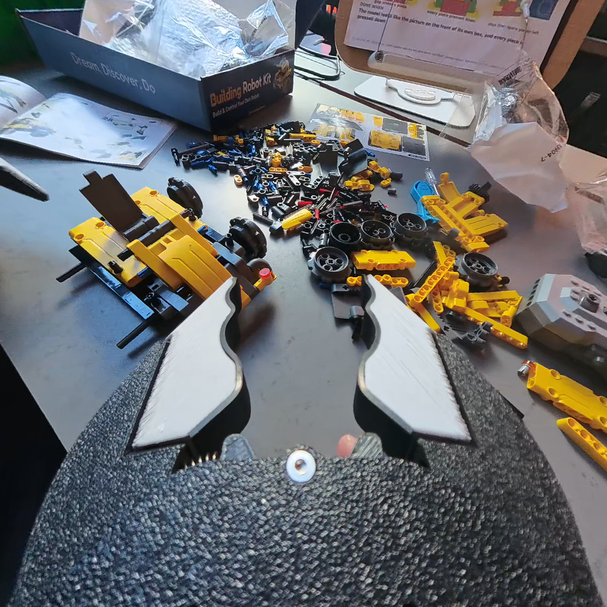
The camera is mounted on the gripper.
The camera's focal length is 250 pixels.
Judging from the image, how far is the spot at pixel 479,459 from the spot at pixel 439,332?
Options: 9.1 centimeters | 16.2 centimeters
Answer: 16.2 centimeters
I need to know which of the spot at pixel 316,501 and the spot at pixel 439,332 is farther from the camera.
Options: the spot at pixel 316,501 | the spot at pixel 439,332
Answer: the spot at pixel 439,332
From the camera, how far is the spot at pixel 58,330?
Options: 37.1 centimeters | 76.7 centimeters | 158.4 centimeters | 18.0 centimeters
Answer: 18.0 centimeters
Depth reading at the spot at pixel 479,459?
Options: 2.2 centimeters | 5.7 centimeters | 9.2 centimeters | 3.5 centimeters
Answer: 5.7 centimeters
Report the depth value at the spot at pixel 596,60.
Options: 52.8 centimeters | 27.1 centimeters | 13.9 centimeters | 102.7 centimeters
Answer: 102.7 centimeters
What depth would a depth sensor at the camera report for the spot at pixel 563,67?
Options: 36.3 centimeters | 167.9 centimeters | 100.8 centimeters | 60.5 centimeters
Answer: 36.3 centimeters
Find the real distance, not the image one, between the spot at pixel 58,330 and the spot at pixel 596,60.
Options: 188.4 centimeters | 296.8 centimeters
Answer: 188.4 centimeters
